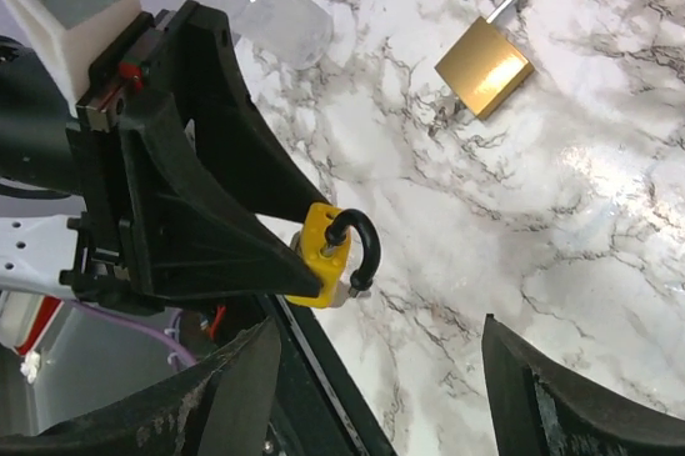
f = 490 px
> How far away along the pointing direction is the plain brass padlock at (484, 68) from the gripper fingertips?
about 25.2 centimeters
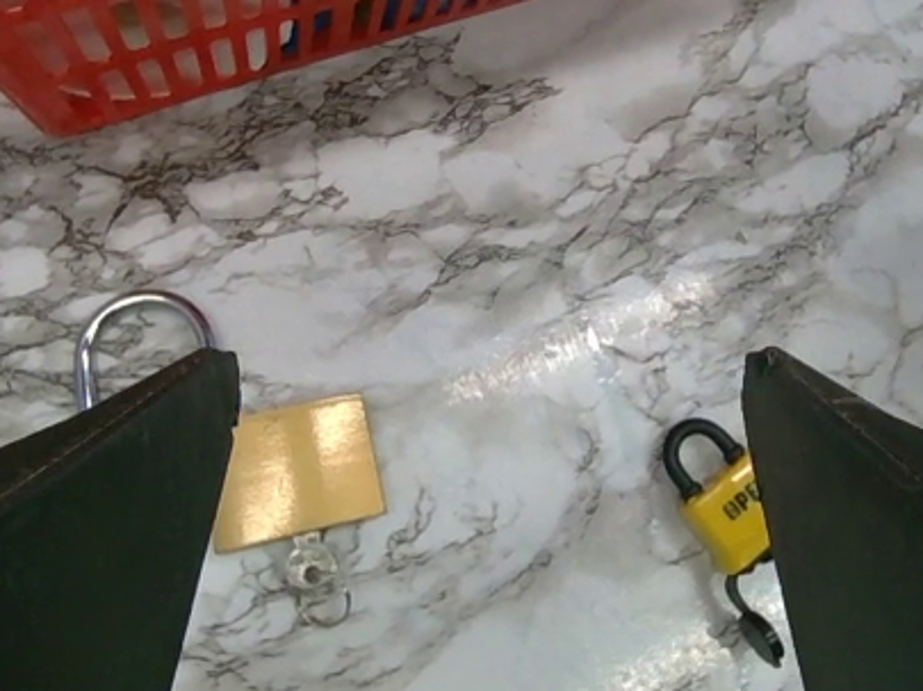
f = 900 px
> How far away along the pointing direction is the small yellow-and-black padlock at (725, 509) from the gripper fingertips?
about 7.9 centimeters
